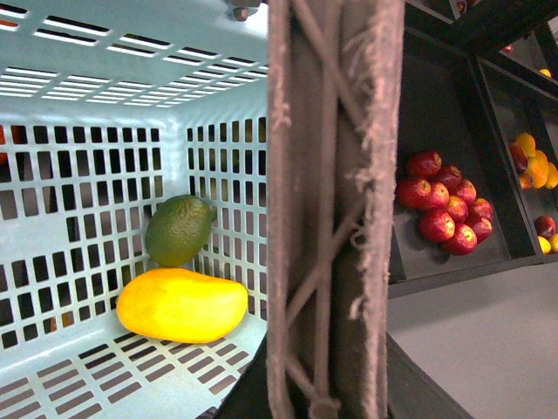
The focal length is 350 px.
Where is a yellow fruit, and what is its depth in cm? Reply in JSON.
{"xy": [177, 305], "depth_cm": 28.8}
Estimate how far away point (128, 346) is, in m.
0.295
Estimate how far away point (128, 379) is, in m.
0.259
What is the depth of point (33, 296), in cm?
28.1
